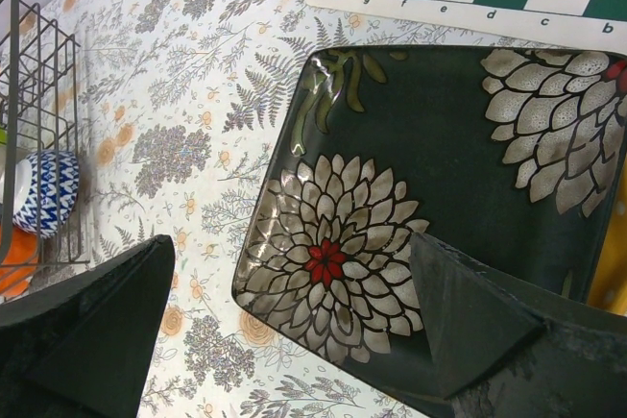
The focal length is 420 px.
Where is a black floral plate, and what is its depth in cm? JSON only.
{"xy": [457, 141], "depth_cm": 23.7}
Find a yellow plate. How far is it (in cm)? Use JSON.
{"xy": [626, 263], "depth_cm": 18.3}
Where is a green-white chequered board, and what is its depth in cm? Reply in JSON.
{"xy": [578, 2], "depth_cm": 27.4}
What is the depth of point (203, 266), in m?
0.40
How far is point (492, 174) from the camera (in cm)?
22.2
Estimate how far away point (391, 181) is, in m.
0.26
